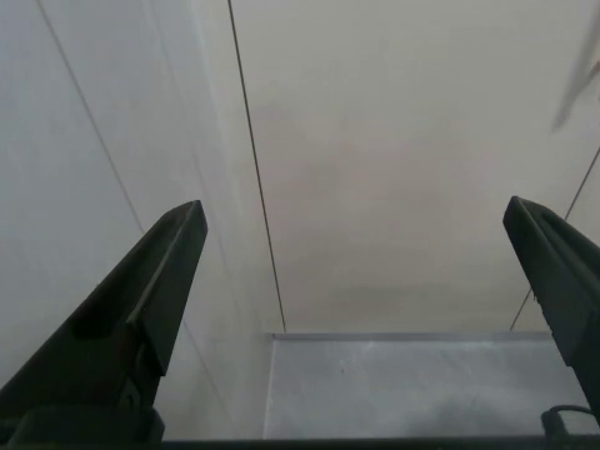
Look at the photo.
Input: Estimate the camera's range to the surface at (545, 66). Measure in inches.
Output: Roughly 14.1 inches from the viewpoint.
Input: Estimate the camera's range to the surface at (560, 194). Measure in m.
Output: Estimated at 0.461 metres.
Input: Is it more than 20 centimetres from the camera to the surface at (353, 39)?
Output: Yes
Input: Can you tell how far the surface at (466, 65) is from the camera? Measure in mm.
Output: It's 364 millimetres away.
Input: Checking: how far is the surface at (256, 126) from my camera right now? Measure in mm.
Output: Estimated at 425 millimetres.
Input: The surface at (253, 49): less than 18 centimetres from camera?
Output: No
